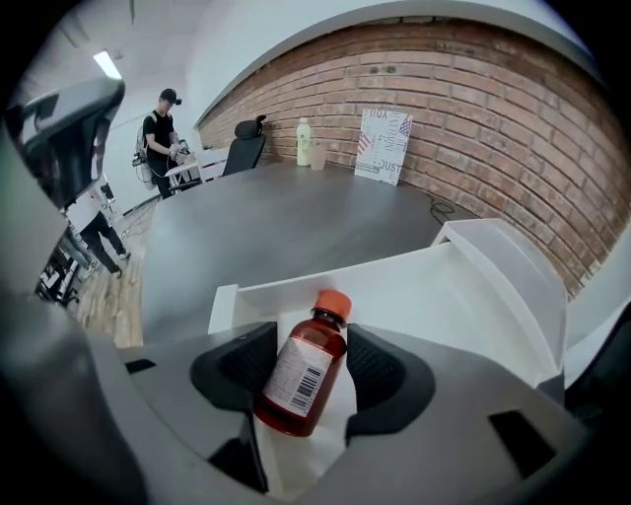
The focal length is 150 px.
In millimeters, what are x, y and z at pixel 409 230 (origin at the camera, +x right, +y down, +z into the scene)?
(200, -44, 283)

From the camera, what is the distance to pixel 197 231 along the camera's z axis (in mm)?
272

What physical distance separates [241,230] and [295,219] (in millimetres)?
110

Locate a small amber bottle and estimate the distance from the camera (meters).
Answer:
[306,371], 0.071 meters

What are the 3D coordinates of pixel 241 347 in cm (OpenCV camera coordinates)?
(-3.4, 4.5, 5.9)

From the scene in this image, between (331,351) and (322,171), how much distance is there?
2.185 feet

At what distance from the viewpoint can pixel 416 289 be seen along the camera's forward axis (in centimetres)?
16.1

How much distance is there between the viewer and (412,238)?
26.3 cm

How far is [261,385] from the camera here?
2.73 inches

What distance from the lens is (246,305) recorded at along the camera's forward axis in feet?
0.39

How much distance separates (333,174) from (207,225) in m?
0.50

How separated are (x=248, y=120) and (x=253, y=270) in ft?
4.10

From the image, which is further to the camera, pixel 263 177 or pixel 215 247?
pixel 263 177

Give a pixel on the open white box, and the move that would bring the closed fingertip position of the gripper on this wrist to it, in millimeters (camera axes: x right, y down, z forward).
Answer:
(325, 281), offset (16, -27, 18)

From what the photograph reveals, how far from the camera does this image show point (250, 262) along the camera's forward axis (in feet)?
0.69

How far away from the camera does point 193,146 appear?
111.45 inches

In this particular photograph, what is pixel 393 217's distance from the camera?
0.32m

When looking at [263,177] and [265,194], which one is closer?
[265,194]

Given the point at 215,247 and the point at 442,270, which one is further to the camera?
the point at 215,247
